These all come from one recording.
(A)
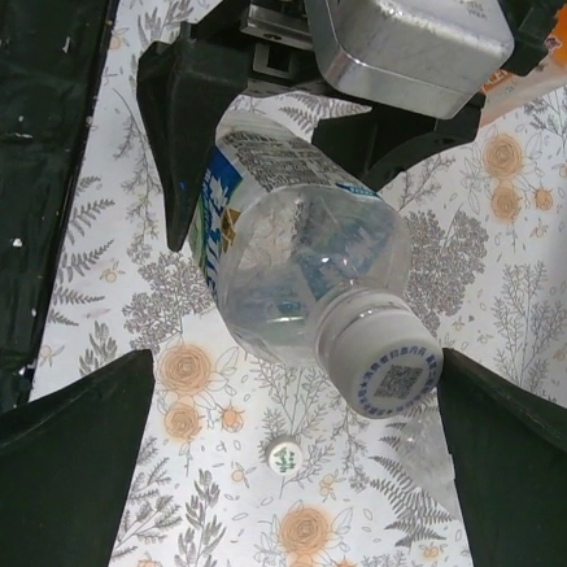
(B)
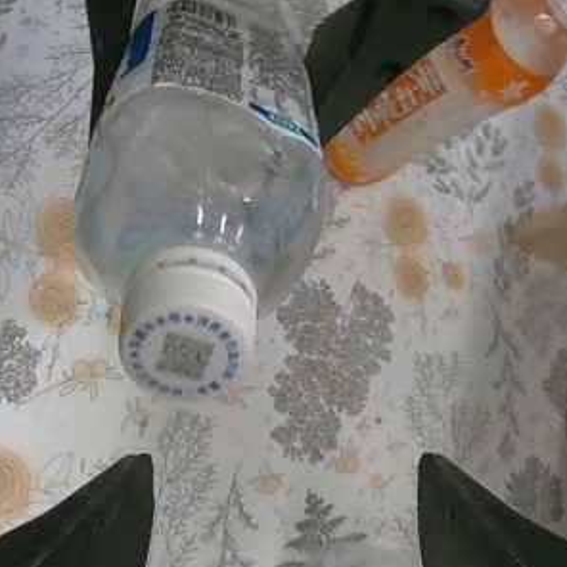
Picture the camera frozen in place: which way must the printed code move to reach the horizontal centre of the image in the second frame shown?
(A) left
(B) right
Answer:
B
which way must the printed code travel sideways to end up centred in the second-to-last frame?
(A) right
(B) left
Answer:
B
